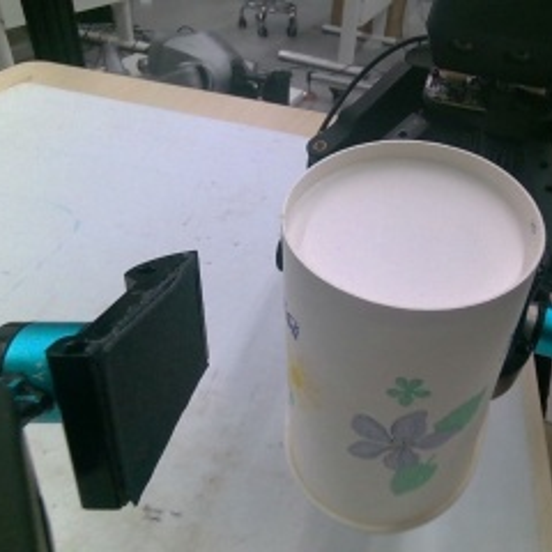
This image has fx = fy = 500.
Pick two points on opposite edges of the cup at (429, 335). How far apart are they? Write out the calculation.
Physical size: about 5.0 cm
Opposite edges: (286, 335), (511, 335)
Size in pixels = 511 - 286 = 225 px
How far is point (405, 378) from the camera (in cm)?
10.2
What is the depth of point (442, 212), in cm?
11.0
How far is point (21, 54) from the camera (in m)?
2.040
